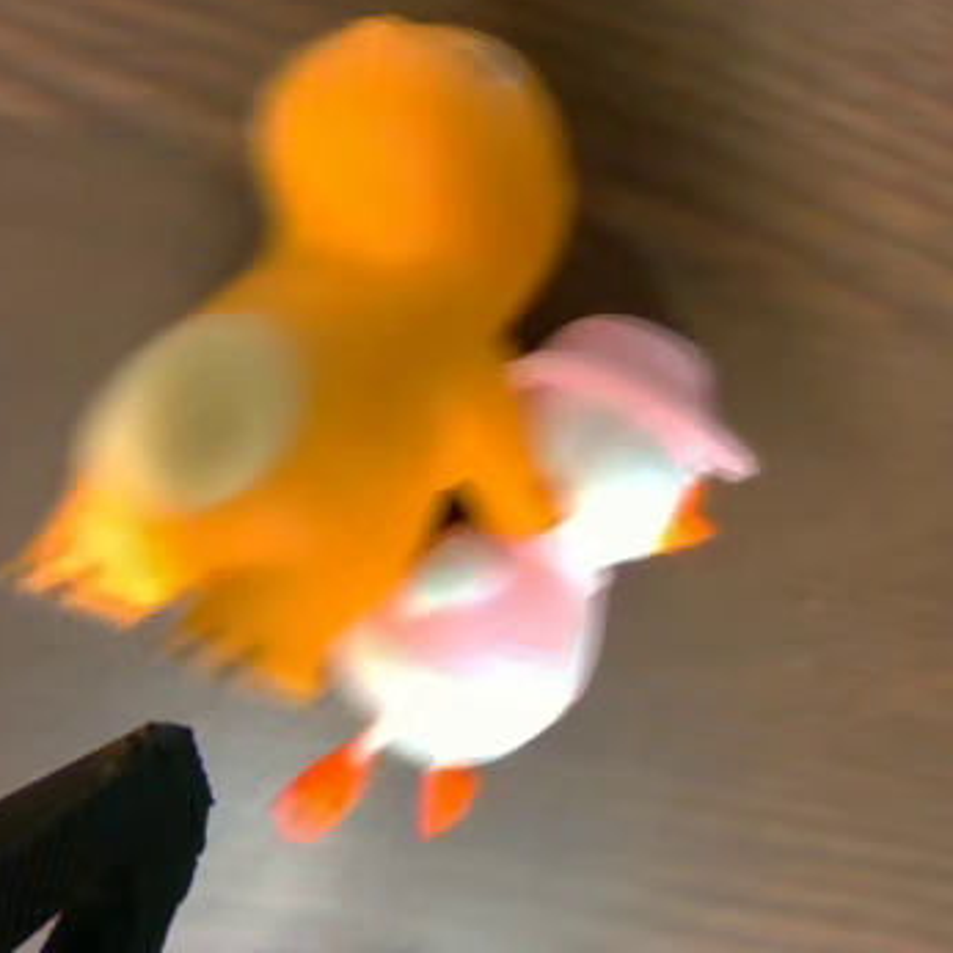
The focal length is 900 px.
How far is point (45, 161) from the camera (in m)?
0.22
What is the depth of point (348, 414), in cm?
16.1
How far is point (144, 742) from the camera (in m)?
0.09
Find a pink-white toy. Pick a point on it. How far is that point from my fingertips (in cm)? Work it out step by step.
Where the fingertips would meet: at (604, 776), depth ≈ 9.5 cm
Pink-white toy: at (469, 659), depth ≈ 18.2 cm
Forward = object depth - fingertip depth = 18.2 - 9.5 = 8.7 cm
Right of the fingertips ≈ -2.8 cm
Down from the fingertips ≈ 0.7 cm
Distance = sqrt(forward^2 + right^2 + down^2) = sqrt(8.7^2 + (-2.8)^2 + 0.7^2) = 9.2 cm
